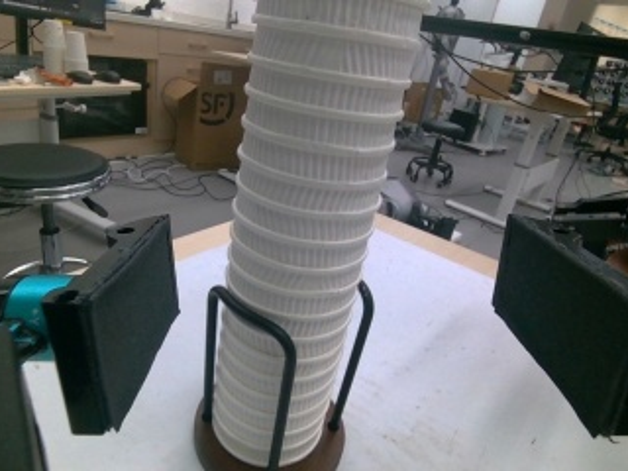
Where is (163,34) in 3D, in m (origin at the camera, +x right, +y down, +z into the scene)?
(-0.906, -1.214, 2.524)

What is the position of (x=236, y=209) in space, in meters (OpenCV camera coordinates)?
(-0.041, -0.014, 0.224)

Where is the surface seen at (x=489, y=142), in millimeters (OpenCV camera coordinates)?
(1650, -878, 4059)

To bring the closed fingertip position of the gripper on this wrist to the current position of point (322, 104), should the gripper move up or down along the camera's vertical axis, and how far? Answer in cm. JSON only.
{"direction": "up", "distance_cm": 6.2}

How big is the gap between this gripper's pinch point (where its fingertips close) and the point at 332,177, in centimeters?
8.5

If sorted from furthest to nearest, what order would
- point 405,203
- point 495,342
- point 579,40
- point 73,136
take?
1. point 73,136
2. point 405,203
3. point 579,40
4. point 495,342

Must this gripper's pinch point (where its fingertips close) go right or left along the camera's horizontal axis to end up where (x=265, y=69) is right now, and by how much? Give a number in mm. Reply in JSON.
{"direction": "left", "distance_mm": 26}

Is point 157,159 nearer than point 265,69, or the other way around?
point 265,69

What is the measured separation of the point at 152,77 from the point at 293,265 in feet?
9.008

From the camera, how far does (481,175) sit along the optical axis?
367.2 cm

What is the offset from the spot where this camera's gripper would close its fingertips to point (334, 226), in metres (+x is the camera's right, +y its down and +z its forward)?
(0.004, -0.012, 0.091)

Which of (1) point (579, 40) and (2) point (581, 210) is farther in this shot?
(1) point (579, 40)

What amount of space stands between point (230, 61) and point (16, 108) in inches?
48.17

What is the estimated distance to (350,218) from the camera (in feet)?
0.675

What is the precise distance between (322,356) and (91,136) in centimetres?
266.1

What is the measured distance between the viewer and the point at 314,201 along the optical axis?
0.197 meters

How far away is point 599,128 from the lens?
4882 mm

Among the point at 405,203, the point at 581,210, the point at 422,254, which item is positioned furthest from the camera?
the point at 405,203

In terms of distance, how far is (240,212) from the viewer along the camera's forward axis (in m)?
0.220

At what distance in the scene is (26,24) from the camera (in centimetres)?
157.8

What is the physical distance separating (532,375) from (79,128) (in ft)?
8.609

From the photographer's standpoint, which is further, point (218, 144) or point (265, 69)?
point (218, 144)

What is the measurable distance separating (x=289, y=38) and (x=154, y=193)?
2.239 metres

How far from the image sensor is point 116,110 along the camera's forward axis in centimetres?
252.9

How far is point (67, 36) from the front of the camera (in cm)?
142.4

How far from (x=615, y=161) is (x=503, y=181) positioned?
6.710 feet

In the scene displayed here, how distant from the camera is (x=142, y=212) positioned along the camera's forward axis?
1.997 metres
